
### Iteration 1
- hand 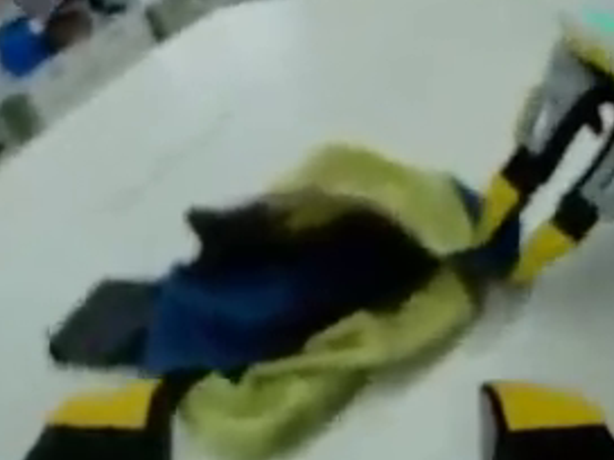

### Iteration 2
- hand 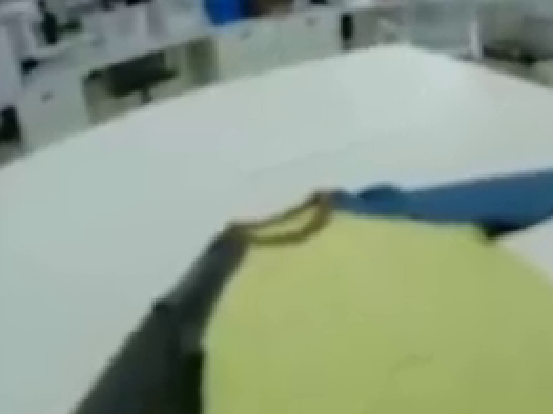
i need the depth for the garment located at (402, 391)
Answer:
Approx. 0.322 m
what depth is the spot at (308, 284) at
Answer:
Approx. 0.456 m
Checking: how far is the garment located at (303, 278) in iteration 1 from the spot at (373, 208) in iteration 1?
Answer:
Approx. 0.058 m
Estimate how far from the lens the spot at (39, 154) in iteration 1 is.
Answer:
Approx. 0.858 m
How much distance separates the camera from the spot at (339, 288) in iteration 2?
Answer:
Approx. 0.442 m
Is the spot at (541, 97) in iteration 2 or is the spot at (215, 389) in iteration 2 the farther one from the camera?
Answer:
The spot at (541, 97) in iteration 2
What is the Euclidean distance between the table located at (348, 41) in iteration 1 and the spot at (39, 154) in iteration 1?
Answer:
Approx. 0.644 m
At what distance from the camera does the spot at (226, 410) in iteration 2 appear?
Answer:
Approx. 0.340 m
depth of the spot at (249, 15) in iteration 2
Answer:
Approx. 2.555 m
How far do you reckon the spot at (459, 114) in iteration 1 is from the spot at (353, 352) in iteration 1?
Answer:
Approx. 0.293 m
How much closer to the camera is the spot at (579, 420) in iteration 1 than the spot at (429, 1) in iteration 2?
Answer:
2.344 m
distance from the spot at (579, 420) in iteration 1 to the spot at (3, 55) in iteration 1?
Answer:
Approx. 2.662 m
